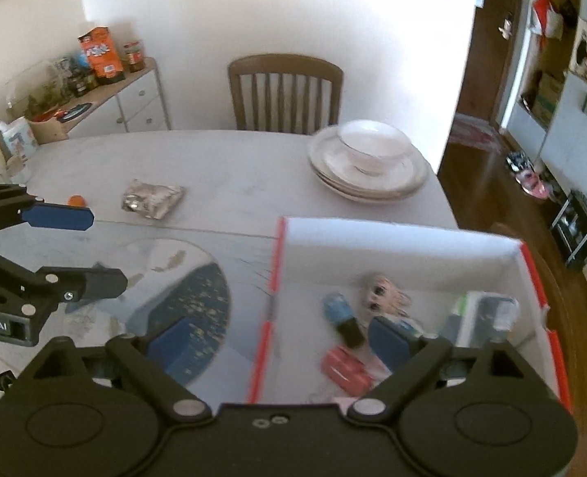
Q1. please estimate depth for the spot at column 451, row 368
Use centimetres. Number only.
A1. 7.4

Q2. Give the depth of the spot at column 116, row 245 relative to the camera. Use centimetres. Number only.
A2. 41.2

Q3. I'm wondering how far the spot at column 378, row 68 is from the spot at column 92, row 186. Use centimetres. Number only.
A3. 104.3

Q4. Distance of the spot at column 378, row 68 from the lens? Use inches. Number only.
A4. 39.9

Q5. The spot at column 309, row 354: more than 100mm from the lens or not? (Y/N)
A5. Y

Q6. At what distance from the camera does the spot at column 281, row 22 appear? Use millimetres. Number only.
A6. 930

